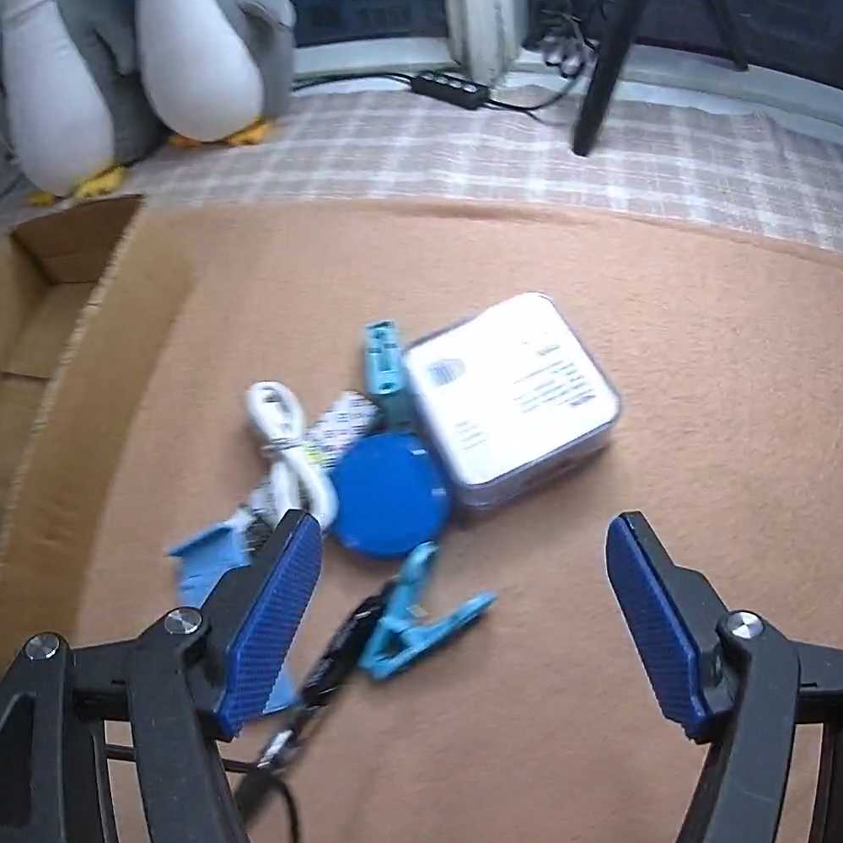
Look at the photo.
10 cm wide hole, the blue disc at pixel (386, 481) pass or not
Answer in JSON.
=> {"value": true}
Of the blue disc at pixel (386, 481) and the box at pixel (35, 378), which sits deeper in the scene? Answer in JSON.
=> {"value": "box"}
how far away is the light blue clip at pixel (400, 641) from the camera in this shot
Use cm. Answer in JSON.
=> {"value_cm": 16.3}
